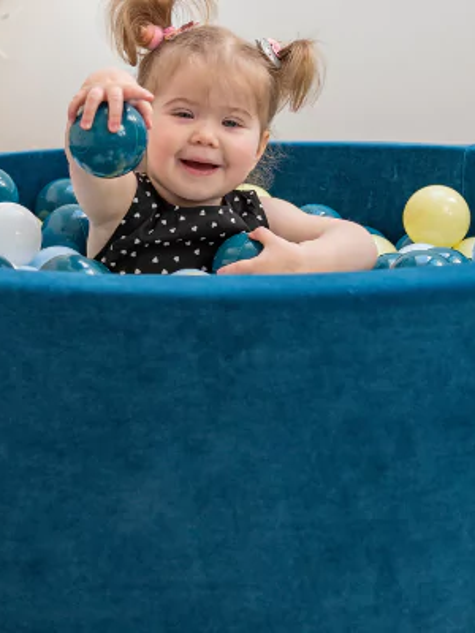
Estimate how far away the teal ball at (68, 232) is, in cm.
223.4
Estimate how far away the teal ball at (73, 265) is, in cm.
180.0
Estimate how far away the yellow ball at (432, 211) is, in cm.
227.3
